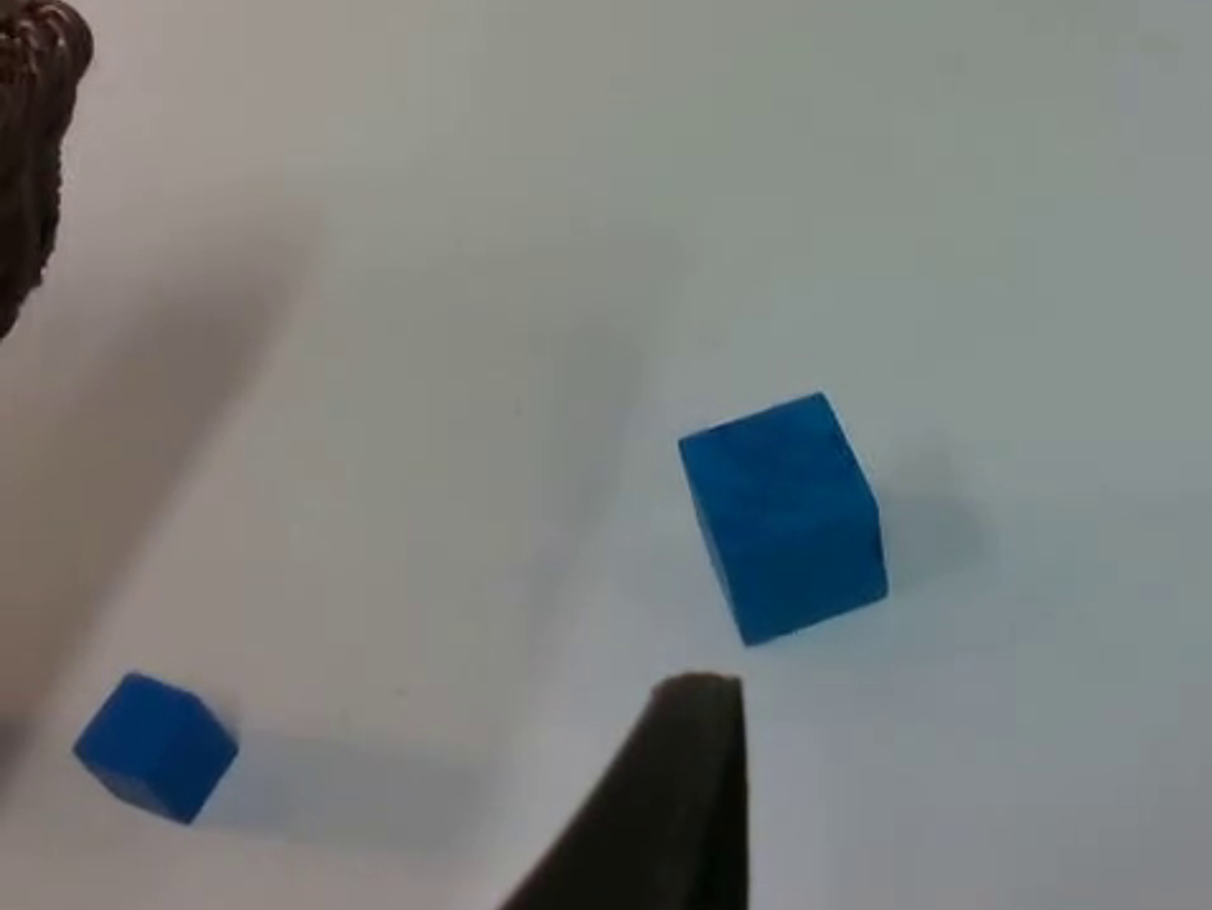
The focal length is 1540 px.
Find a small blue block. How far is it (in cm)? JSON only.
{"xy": [156, 748], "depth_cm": 44.5}
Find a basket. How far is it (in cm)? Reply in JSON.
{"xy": [47, 49], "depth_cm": 41.4}
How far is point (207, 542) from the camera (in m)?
0.535
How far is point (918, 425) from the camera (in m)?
0.540
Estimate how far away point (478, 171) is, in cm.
66.2
